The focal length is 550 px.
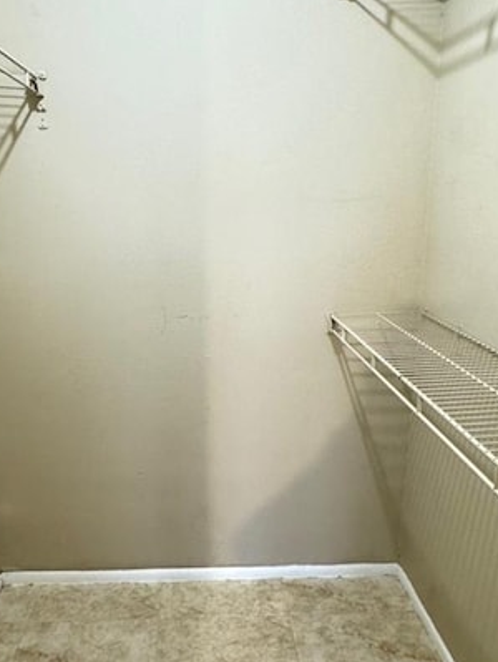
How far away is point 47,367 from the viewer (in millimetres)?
1686

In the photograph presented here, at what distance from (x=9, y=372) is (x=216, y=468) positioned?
0.74 meters

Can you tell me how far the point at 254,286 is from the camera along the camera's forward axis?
5.57 ft

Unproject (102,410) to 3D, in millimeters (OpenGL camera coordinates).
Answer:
(-482, -262, -1736)

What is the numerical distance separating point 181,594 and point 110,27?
5.77ft

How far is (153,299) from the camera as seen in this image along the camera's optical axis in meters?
1.67

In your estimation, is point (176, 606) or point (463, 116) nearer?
point (463, 116)

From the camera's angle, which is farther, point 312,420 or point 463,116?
point 312,420

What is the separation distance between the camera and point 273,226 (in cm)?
166

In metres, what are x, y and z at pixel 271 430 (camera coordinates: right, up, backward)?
(0.07, -0.33, -1.81)

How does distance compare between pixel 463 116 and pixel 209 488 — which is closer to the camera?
pixel 463 116

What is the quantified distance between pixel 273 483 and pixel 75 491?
665 mm

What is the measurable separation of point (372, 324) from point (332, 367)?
0.18m

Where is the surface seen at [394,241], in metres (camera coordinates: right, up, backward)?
(0.43, 0.27, -1.72)

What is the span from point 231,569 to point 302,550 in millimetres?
260

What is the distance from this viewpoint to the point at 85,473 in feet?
5.83

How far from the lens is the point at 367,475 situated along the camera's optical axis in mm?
1874

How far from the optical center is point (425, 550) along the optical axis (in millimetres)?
1732

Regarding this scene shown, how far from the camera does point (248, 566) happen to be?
1.91 metres

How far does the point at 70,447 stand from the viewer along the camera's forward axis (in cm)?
175

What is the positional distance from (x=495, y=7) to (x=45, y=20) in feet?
3.74
